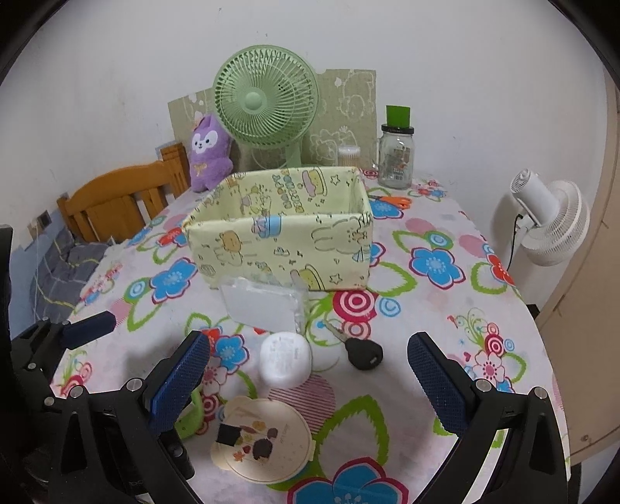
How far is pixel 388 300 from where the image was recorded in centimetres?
25.3

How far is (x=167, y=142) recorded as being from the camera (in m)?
0.593

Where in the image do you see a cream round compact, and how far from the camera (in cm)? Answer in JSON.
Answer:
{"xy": [263, 438], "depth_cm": 14.5}

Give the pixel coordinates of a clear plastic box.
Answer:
(265,304)

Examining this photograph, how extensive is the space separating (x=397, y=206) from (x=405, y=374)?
0.328m

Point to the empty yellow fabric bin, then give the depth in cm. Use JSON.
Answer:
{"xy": [279, 240], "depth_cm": 22.6}

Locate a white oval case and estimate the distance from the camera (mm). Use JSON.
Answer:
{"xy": [285, 359], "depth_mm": 189}

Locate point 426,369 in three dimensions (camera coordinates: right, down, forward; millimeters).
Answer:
(50, 44, 86)

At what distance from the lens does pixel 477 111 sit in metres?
0.435

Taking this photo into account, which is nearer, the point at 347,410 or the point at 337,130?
the point at 347,410

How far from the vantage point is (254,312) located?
222mm

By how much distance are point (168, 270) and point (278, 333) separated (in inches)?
9.26

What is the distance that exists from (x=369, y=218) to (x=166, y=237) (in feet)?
1.313

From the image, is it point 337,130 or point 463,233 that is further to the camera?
point 337,130

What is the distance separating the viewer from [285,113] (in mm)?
351

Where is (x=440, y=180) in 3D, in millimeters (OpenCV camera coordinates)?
(385, -249, 591)

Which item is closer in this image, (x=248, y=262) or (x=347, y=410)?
(x=347, y=410)

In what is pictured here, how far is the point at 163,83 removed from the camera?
0.462m

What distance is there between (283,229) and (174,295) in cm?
19.1

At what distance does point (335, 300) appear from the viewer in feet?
0.860

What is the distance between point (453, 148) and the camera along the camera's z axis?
52.6cm
